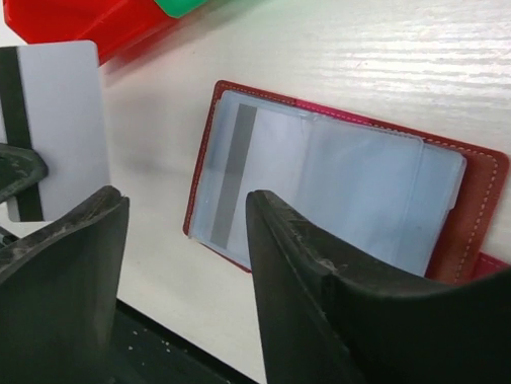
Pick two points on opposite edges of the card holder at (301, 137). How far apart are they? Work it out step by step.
Actual span ≈ 15.8 cm
Edges: (197, 164), (483, 237)
Span in the image = √((483 - 197)² + (237 - 164)²) = 295 px
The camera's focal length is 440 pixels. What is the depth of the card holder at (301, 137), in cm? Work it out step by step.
Depth = focal length · actual span / span in the image = 440 · 15.8 / 295 = 23.6 cm
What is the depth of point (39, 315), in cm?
6.7
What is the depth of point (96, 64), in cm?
20.0
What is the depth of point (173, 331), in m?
0.310
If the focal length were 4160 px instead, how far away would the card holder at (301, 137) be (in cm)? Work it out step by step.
Depth = focal length · actual span / span in the image = 4160 · 15.8 / 295 = 222.8 cm
